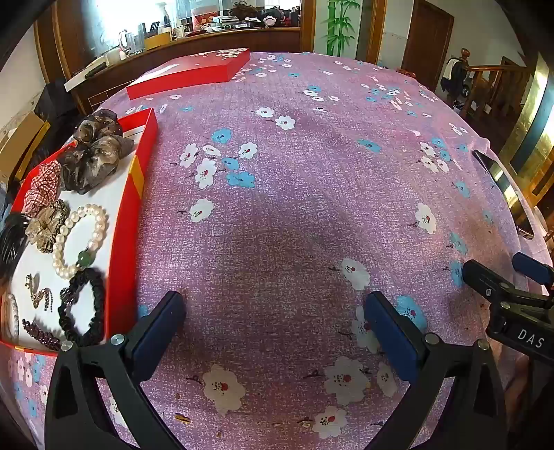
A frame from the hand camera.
the flowered purple tablecloth located at <312, 172> z-depth = 16.6 centimeters
pixel of the red lid = <194, 72>
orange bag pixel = not in this picture
can see the open red box = Y
